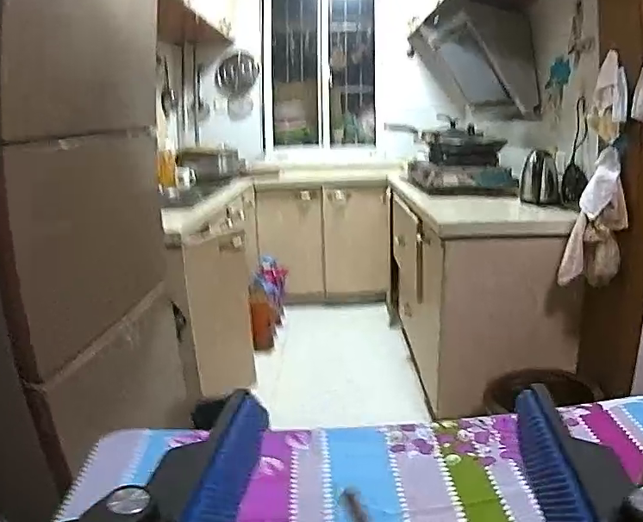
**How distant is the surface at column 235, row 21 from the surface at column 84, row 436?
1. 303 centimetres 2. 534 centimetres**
1

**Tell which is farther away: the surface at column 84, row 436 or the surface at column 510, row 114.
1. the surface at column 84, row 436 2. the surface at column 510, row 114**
2

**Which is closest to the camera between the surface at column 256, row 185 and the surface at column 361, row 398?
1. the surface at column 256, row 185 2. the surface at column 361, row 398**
2

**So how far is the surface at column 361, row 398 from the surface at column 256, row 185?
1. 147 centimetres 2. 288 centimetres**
1

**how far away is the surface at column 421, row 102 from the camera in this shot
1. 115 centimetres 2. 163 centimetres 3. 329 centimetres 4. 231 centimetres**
3

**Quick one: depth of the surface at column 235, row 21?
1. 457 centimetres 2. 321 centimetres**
2

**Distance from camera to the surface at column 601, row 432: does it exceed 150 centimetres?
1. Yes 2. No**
2

